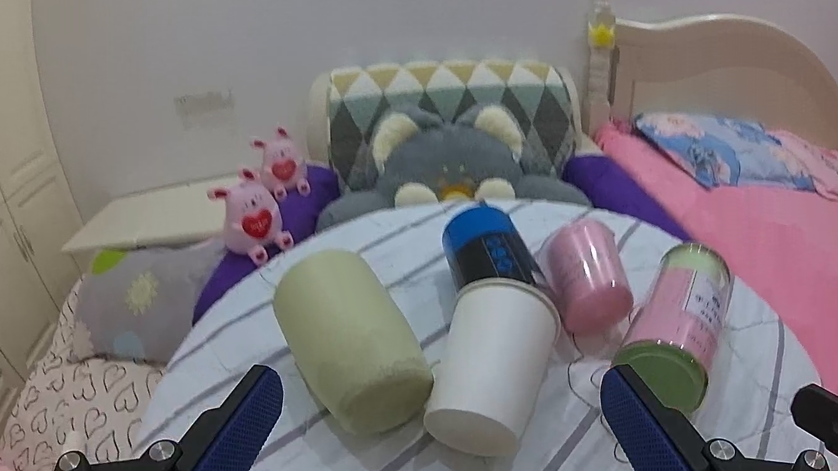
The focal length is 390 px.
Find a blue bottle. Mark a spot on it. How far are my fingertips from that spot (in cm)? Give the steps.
Where the fingertips would meet: pixel (438, 356), depth ~ 13.1 cm
Blue bottle: pixel (488, 245), depth ~ 27.4 cm
Ahead = object depth - fingertip depth = 27.4 - 13.1 = 14.3 cm
Right of the fingertips ~ 3.5 cm
Down from the fingertips ~ -4.2 cm
Distance = sqrt(ahead**2 + right**2 + down**2) = sqrt(14.3**2 + 3.5**2 + (-4.2)**2) = 15.3 cm
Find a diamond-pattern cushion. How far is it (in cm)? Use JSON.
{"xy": [447, 89], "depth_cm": 95.1}
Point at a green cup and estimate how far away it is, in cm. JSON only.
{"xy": [350, 339], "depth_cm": 20.2}
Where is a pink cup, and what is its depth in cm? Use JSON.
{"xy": [588, 277], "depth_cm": 25.6}
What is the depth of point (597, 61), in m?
1.010
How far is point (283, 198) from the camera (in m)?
0.791
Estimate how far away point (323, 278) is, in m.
0.230
